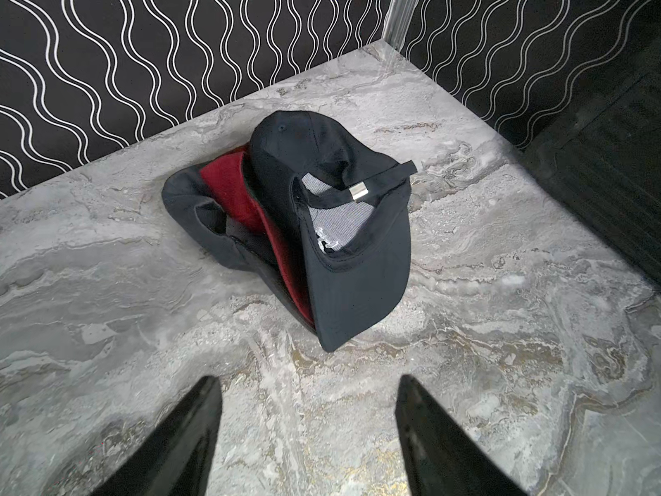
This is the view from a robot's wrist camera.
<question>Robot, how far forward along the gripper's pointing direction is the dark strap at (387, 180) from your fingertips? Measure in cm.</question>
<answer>25.5cm</answer>
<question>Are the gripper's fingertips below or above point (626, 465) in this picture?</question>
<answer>above</answer>
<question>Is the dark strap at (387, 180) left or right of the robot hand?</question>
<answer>right</answer>
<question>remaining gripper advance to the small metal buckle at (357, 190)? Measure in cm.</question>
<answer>25.2cm</answer>
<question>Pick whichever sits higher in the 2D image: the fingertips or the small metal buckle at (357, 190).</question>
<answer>the small metal buckle at (357, 190)</answer>
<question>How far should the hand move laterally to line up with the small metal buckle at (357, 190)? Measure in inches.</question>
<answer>right: 2.3in</answer>
